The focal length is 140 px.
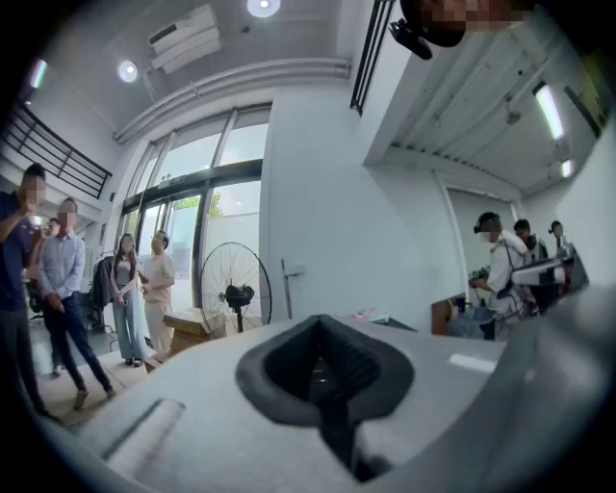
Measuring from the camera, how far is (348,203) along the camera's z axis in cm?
138.9

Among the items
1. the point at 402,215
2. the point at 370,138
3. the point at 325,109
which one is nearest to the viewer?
the point at 370,138

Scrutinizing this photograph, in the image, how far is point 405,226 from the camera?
1.374 metres

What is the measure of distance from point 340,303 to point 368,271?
1.292 ft

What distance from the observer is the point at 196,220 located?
1574 millimetres

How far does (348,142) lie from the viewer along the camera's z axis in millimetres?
1527

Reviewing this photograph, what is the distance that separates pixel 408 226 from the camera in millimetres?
1375

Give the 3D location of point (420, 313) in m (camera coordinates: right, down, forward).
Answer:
(1.113, 0.723, 1.226)

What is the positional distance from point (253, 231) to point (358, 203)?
120.6 cm

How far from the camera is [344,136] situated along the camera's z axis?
154.5 cm

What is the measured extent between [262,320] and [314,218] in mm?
1041

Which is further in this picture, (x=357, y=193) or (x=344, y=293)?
(x=357, y=193)

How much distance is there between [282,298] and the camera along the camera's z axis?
1.212 metres

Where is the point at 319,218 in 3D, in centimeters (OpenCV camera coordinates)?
(5.7, -24.6, 135.2)

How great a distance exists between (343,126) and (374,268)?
1799 millimetres

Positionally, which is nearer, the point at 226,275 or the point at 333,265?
the point at 333,265

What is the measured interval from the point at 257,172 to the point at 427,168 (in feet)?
7.409

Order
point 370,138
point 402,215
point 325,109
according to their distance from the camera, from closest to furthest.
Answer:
point 370,138 → point 402,215 → point 325,109

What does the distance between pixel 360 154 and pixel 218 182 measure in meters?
1.869

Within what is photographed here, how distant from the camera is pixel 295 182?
1.410m

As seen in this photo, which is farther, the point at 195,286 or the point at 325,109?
the point at 325,109

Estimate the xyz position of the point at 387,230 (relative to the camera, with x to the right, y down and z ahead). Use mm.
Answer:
(743, -135, 1357)

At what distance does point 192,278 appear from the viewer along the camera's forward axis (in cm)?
145.3
